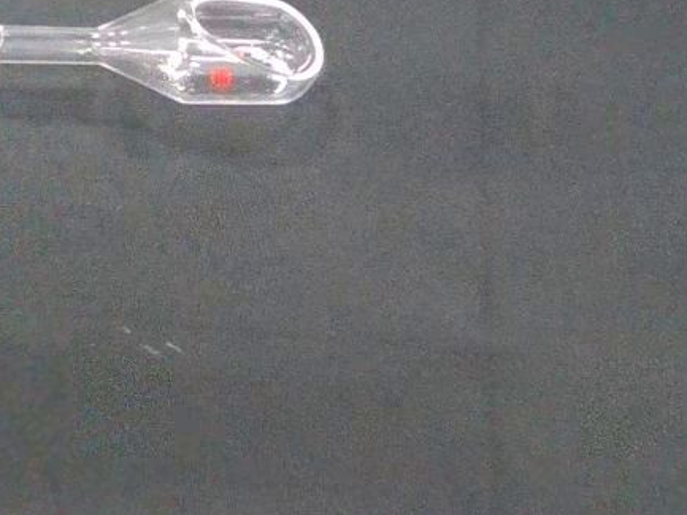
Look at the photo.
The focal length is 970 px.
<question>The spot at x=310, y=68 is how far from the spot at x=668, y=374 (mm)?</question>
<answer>The distance is about 159 mm.</answer>
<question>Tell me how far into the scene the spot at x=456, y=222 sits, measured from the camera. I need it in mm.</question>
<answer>It's 326 mm away.</answer>
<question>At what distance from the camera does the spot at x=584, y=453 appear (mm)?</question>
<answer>Roughly 298 mm from the viewpoint.</answer>
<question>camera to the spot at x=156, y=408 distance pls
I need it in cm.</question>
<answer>Approximately 27.8 cm.</answer>
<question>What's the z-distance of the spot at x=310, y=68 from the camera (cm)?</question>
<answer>Looks like 33.7 cm.</answer>
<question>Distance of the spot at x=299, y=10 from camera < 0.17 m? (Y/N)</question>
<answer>N</answer>
